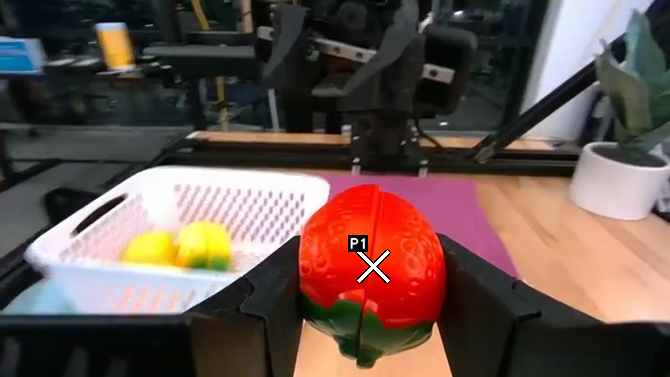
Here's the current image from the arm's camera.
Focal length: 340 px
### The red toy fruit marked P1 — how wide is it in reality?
42 mm.

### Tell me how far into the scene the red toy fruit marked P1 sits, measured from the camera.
78 mm.

